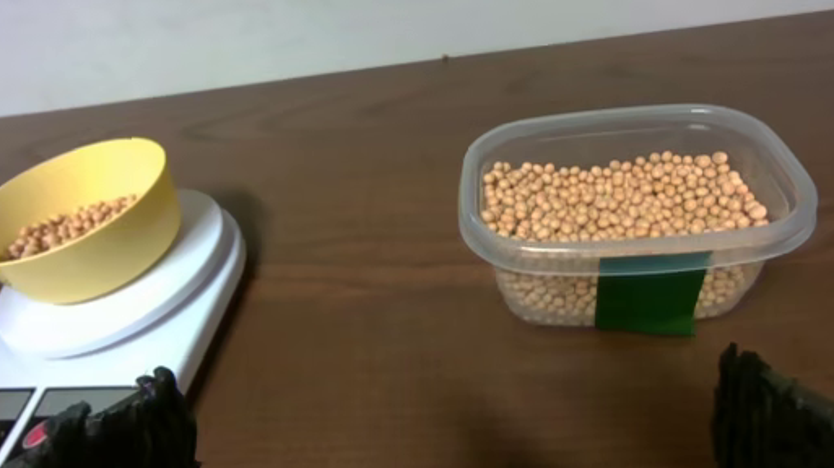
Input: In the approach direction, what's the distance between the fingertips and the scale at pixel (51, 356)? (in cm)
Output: 16.2 cm
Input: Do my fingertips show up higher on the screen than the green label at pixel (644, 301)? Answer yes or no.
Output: no
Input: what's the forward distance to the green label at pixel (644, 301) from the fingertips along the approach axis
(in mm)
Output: 142 mm
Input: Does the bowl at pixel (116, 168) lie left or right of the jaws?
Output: left
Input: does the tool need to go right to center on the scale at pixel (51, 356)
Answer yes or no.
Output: no
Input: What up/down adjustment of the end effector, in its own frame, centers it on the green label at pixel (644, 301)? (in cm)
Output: down 6.2 cm
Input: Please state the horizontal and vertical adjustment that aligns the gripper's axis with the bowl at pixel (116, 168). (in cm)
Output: left 21.7 cm / down 3.5 cm
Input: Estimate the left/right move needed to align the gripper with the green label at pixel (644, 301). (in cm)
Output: right 9.7 cm
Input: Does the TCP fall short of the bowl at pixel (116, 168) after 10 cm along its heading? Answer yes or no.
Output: yes
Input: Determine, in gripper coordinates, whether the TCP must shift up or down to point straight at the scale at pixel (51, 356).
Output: down
